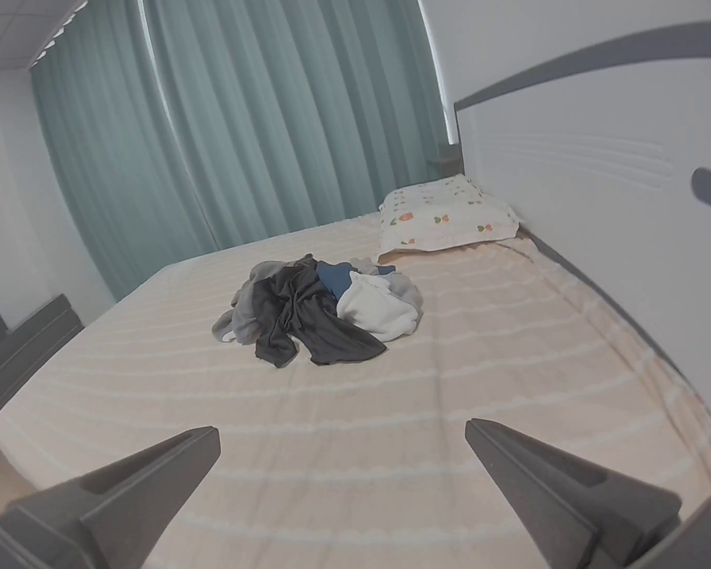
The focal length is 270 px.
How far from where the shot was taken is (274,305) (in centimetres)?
60.2

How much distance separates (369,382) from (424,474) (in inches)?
6.88

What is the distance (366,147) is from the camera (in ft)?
5.016

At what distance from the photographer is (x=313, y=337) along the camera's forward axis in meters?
0.537

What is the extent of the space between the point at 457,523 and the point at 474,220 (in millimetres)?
730

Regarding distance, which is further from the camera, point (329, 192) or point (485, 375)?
point (329, 192)

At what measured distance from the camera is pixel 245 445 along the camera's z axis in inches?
13.83

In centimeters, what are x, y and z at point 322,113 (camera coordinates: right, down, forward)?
(-17.9, -100.2, 142.3)

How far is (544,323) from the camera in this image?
0.433 m

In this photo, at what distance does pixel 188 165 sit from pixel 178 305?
121.0 centimetres

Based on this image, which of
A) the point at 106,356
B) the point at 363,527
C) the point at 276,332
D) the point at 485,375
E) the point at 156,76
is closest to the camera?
the point at 363,527

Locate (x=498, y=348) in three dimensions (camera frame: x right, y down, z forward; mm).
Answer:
(239, 105, 414)

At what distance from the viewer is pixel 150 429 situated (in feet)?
1.306

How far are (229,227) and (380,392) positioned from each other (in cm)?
178.4

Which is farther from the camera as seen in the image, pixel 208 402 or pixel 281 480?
pixel 208 402

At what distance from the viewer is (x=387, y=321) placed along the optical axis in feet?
1.643

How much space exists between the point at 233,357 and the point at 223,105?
5.377 ft

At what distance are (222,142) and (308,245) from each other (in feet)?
3.461

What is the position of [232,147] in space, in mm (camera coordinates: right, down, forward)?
(-780, -890, 1527)

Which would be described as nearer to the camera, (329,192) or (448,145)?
(448,145)

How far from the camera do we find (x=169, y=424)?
1.334 ft

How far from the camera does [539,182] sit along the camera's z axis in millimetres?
581

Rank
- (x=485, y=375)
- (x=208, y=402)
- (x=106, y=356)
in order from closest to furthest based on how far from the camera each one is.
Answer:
(x=485, y=375), (x=208, y=402), (x=106, y=356)
